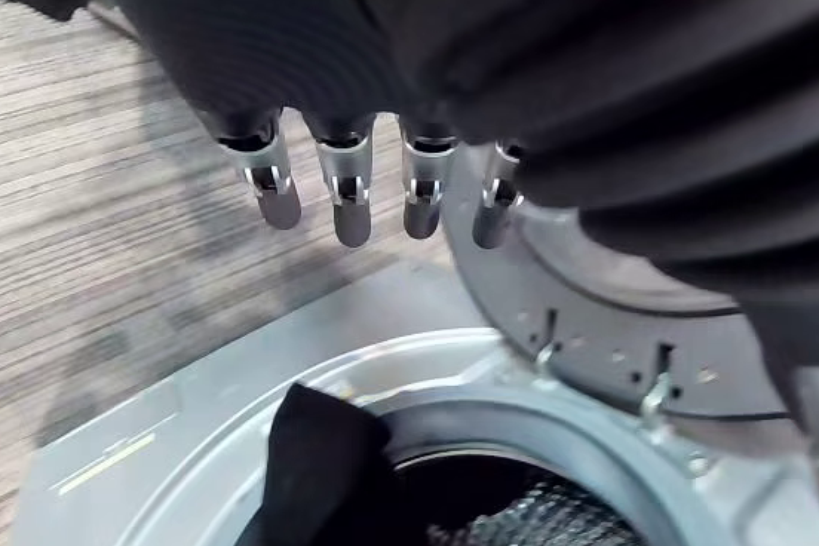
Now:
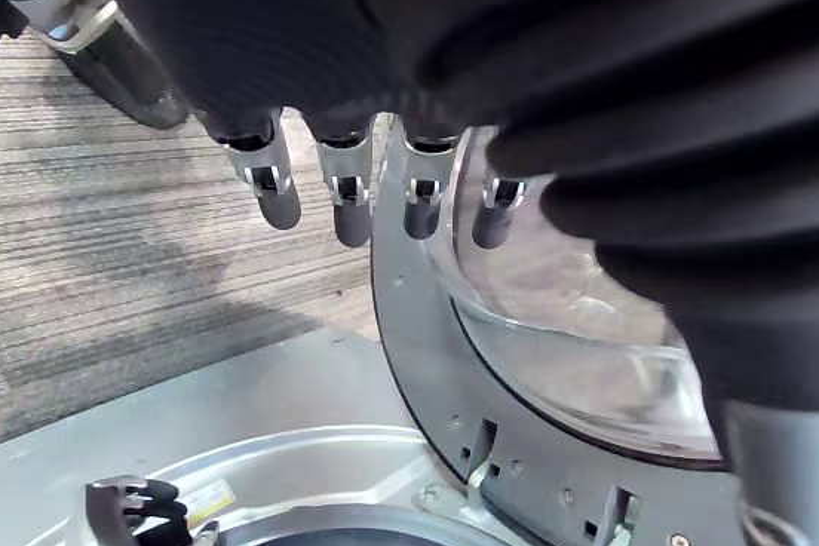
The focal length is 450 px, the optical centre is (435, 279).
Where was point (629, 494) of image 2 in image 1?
[669, 347]
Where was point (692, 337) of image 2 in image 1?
on the gripper
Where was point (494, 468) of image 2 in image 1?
[558, 345]
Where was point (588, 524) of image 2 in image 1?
[635, 373]
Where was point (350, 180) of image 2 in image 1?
on the gripper
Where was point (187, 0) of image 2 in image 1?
on the gripper
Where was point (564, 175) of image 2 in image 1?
on the gripper
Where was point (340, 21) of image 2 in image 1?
on the gripper
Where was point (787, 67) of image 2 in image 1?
on the gripper
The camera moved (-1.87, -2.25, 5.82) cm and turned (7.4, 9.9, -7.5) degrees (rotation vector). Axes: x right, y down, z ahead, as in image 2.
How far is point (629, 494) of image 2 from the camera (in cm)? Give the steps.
In image 1: (669, 347)
Lens distortion: small
With the camera's turn undone = (669, 347) rotated by (-7.4, -9.9, 7.5) degrees = (569, 425)
Shift in y = 425 - 494 = -69 px
Pixels from centre = 425 - 279 = 146 px
Depth = (focal length * move down - pixels from centre * move ahead) / shift = (450 * (-2.25) - 146 * 5.82) / (-69) = (-1012.5 - 849.72) / (-69) = -1862.22 / (-69) = 27.0 cm
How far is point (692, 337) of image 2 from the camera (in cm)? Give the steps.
In image 1: it moves with the camera, so can't triangulate
Depth ~ 7.6 cm
